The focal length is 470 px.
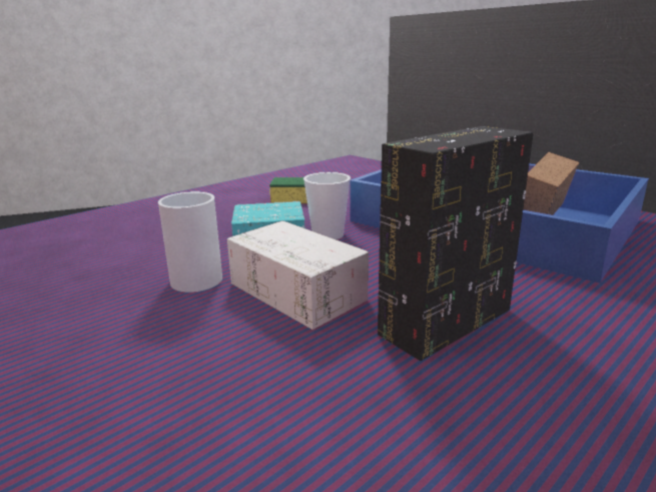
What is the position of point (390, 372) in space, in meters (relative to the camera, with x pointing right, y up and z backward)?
(0.059, -0.119, -0.454)

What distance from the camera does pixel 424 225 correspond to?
418mm

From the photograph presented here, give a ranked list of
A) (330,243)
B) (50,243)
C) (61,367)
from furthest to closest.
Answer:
1. (50,243)
2. (330,243)
3. (61,367)

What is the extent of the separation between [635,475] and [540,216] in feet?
1.18

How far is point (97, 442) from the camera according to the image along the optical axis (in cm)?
37.9

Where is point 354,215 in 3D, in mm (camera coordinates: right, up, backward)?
(46, 53, -840)

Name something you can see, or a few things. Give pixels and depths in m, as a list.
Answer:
- box (265, 215): 0.784 m
- sponge (287, 190): 0.940 m

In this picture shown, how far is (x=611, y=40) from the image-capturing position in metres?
0.98

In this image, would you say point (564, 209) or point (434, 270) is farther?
point (564, 209)

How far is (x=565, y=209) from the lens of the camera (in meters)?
0.88

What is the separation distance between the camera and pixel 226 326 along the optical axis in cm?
53.3

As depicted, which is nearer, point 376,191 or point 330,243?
point 330,243

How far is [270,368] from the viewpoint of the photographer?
0.46 meters

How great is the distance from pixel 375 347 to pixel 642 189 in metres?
0.57

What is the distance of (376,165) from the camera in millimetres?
1249

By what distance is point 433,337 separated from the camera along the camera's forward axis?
1.538 ft

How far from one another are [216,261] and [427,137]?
316 mm

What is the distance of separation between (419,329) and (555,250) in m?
0.29
